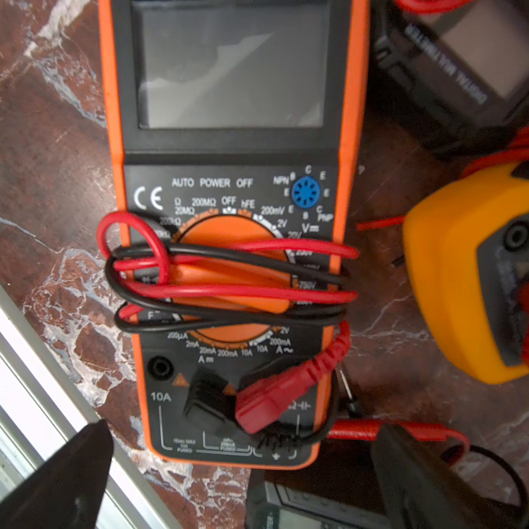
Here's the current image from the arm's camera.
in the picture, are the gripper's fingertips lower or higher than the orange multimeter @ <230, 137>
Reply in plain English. The gripper's fingertips are lower in the picture.
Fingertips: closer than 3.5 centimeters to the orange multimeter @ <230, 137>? No.
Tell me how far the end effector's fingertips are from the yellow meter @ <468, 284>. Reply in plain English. The yellow meter @ <468, 284> is 8.2 centimeters away.
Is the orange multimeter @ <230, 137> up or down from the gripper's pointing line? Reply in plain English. The gripper should go up.
